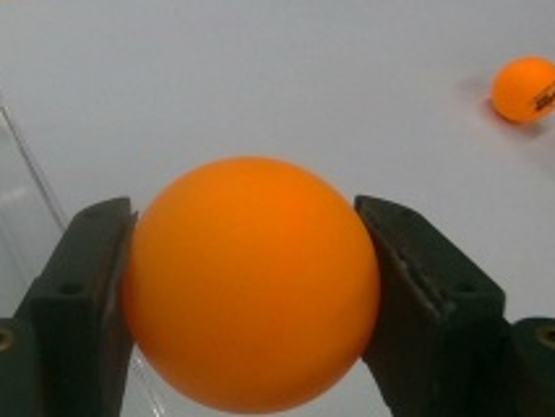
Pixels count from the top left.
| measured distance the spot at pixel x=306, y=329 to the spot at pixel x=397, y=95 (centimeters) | 33.3 |
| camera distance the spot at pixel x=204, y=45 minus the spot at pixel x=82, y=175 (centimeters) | 9.3 |
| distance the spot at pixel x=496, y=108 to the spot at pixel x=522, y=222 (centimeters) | 9.0 |
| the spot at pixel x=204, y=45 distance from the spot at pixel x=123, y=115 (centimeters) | 8.8 |
